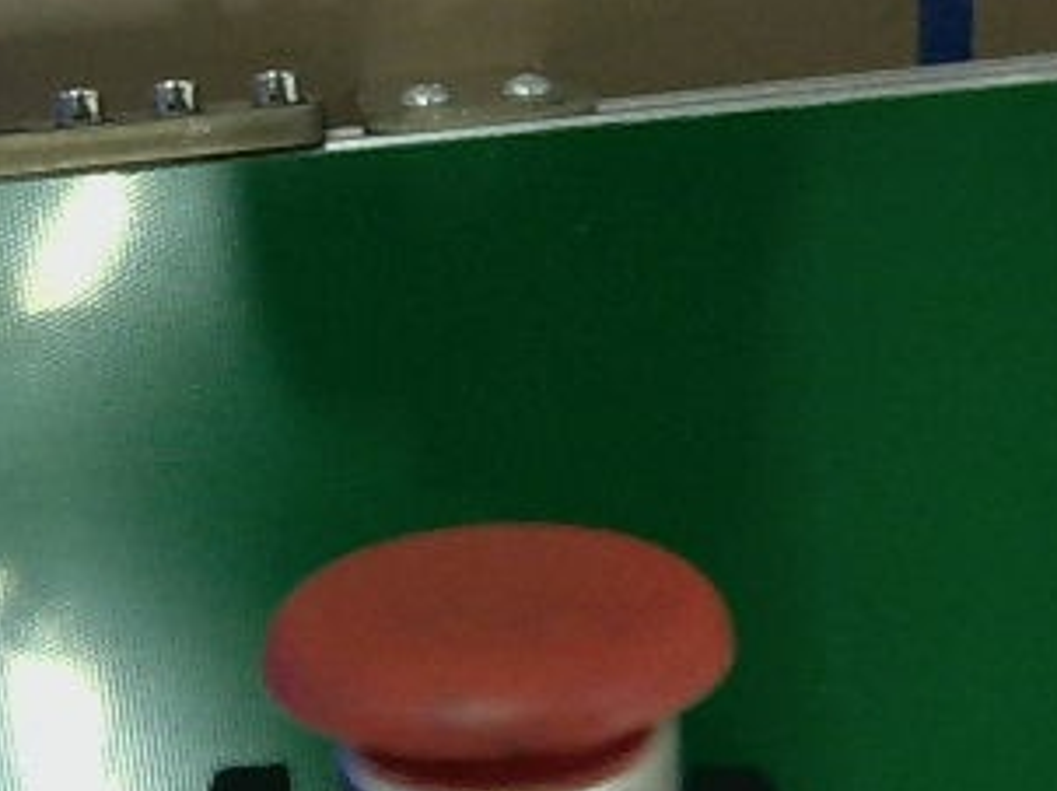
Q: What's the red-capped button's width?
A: approximately 1.7 inches
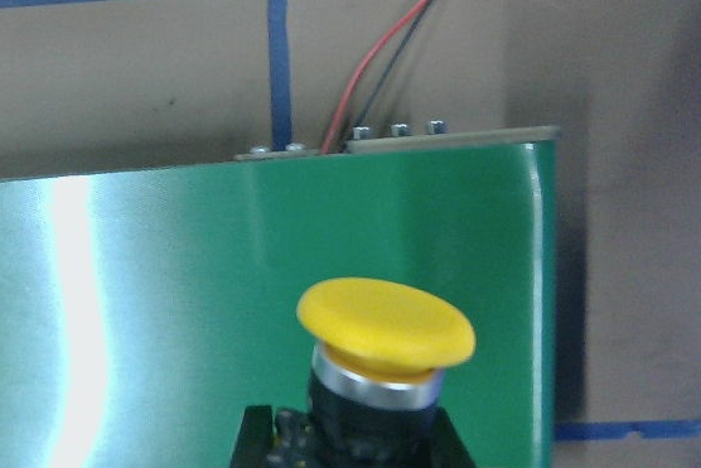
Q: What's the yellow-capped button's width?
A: approximately 1.7 inches
